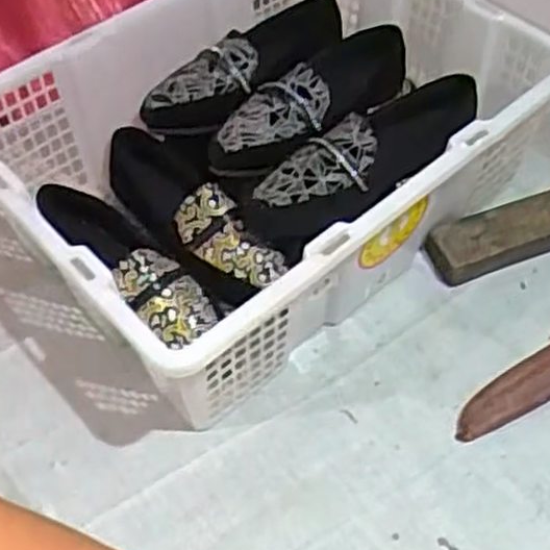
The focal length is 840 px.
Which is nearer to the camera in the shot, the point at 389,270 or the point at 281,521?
the point at 281,521

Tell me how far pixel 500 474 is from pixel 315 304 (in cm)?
19.9

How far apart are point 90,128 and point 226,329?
0.33m

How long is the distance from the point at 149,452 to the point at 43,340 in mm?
154

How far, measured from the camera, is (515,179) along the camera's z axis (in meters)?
0.82

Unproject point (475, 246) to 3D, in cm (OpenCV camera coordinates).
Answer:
(18.3, -2.6, 75.9)

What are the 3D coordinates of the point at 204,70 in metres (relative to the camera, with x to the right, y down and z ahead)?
(-0.067, -0.196, 0.791)

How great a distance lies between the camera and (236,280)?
0.74 meters

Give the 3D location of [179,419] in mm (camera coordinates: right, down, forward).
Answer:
(-80, 121, 712)

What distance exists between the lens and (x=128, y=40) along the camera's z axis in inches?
30.21

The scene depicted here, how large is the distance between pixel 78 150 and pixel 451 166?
37.2 centimetres

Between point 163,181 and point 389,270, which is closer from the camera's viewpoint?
point 389,270

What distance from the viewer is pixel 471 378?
28.28 inches

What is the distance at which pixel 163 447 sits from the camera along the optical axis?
0.69 metres

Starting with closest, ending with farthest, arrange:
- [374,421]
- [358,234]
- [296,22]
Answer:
[358,234] → [374,421] → [296,22]

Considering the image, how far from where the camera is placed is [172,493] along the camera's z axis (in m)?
0.67

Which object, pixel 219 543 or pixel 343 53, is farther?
pixel 343 53

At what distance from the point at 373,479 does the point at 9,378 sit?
32.2 cm

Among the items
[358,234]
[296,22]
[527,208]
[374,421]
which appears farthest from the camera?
[296,22]

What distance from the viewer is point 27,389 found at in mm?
724

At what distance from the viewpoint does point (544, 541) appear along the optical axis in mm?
634

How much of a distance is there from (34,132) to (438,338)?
42.0 cm

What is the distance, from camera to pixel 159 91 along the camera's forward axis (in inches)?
31.03
